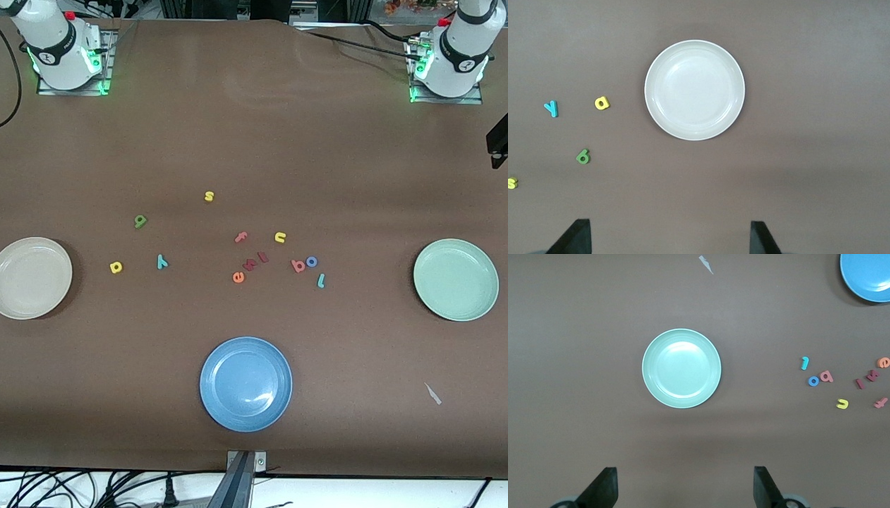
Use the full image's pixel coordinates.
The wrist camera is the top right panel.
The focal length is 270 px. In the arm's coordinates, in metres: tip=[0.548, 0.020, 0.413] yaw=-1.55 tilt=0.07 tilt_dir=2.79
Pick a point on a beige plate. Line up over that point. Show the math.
Beige plate: pixel (695, 89)
Where the gripper would land: (688, 121)
Offset right in the image: about 0.015 m
Offset up in the image: about 0.066 m
Image right, in the arm's axes = (cos(yaw), sin(yaw)) = (cos(-1.55), sin(-1.55)) = (0.021, -1.000)
Image up, in the arm's axes = (-sin(yaw), cos(yaw)) = (1.000, 0.021)
Move = offset right * image right + offset up * image up = 0.015 * (0.021, -1.000) + 0.066 * (1.000, 0.021) = (0.066, -0.014) m
Goal = tip + move = (0.548, 0.020) + (0.066, -0.014) = (0.614, 0.006) m
Distance to move = sqrt(0.066^2 + (-0.014)^2) = 0.067 m
Lined up before the move (within 0.02 m)? 0.067 >= 0.02, so no
